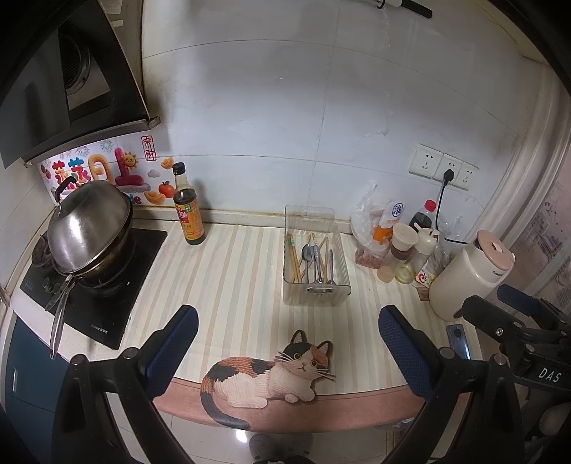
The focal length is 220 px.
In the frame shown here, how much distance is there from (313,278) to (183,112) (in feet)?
1.74

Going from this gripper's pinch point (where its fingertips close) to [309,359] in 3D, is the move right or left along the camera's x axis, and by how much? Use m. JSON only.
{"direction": "right", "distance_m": 0.049}

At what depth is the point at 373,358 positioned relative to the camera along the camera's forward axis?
413 millimetres

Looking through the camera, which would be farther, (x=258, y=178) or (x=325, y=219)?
(x=325, y=219)

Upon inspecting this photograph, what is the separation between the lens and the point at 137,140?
45.4 cm

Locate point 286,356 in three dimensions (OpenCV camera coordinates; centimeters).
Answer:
(0.0, 23.8, 41.0)

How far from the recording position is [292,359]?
40.7cm

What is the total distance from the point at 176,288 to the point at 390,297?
55.9cm

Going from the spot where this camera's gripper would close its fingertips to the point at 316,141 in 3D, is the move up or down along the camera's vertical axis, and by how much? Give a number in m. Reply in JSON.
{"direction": "up", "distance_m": 0.273}

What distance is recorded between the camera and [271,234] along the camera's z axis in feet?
2.13

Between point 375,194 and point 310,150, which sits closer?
point 310,150

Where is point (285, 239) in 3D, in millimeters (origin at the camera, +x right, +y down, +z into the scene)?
(-2, -7, 614)

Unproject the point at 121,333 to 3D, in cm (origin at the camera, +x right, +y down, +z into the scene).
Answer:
(-39.4, 21.8, 37.7)

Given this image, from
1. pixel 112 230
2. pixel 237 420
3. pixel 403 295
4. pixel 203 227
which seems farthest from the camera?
pixel 203 227

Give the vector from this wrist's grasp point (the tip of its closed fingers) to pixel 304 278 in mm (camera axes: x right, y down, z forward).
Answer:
(45, 58, 418)

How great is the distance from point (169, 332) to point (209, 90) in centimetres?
50.0

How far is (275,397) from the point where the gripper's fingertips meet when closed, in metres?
0.34

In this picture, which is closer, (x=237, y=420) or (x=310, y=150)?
(x=237, y=420)

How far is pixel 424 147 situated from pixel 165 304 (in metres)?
0.76

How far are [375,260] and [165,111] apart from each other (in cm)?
68.7

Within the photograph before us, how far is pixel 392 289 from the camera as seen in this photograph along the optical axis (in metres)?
0.54

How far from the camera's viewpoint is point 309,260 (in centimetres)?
58.5

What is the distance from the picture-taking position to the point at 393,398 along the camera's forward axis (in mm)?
340

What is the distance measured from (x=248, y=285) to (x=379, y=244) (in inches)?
14.75

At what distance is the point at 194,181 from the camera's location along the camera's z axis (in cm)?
56.6

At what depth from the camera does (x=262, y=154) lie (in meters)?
0.51

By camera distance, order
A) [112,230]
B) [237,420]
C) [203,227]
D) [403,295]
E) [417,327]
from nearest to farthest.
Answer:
1. [237,420]
2. [112,230]
3. [417,327]
4. [403,295]
5. [203,227]
